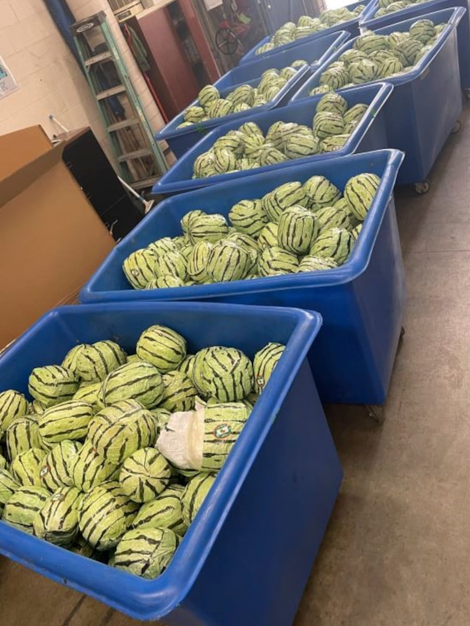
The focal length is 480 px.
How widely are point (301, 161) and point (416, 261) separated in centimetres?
88

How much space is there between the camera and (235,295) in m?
1.58

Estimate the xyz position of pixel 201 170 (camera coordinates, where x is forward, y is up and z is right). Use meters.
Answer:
(2.53, 0.75, -0.18)

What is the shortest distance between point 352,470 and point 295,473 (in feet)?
1.84

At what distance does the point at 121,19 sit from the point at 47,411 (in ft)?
15.9

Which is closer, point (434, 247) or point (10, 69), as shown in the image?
point (434, 247)

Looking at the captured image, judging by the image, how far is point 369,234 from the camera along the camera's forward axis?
1468mm

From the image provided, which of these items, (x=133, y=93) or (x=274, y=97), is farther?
(x=133, y=93)

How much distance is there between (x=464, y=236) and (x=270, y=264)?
134 cm

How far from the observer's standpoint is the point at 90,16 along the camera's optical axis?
450 centimetres

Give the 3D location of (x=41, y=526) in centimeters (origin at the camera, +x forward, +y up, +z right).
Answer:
(117, -52, -48)

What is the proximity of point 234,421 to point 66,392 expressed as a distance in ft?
2.33

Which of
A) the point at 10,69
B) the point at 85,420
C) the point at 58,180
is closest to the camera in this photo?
the point at 85,420

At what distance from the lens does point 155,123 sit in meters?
5.29

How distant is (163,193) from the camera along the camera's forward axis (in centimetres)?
252

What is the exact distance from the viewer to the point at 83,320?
5.98ft

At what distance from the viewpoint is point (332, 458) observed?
1533mm

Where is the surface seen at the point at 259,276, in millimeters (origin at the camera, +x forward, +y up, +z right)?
(1793, 138, 92)

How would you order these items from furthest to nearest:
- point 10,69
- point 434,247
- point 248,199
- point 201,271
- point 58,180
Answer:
point 10,69 → point 58,180 → point 434,247 → point 248,199 → point 201,271

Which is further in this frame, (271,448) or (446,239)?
(446,239)

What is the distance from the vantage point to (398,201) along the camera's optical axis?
9.90 feet

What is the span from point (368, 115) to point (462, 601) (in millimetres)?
1907

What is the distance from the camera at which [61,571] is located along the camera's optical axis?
0.98m
